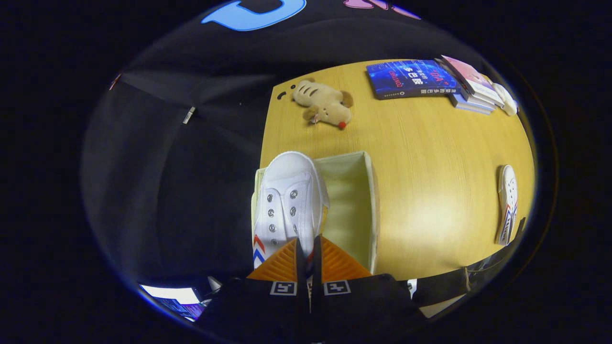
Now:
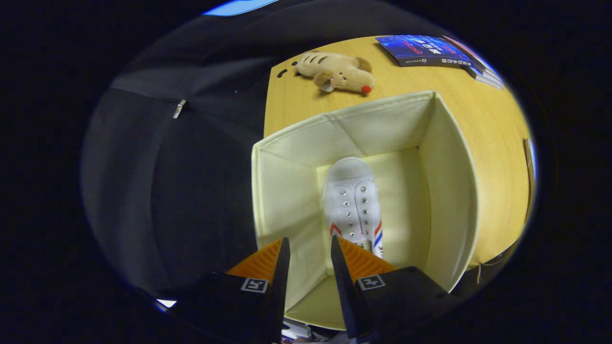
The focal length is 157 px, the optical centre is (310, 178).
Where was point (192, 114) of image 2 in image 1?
[200, 121]
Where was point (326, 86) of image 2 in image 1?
[312, 119]
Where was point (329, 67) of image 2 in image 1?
[316, 102]
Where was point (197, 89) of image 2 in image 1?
[206, 98]
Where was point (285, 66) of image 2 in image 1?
[285, 88]
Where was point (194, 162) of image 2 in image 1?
[199, 166]
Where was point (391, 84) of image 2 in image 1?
[365, 119]
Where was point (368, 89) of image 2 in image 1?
[344, 124]
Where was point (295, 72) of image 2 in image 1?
[292, 98]
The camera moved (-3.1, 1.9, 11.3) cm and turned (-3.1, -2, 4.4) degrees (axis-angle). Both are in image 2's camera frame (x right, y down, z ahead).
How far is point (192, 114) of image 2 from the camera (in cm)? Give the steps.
Match in image 1: (200, 121)
Lens distortion: too large to triangulate
Estimated depth ≈ 55.3 cm
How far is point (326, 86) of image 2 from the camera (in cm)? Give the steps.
Match in image 1: (312, 119)
Lens distortion: too large to triangulate
Estimated depth ≈ 27.2 cm
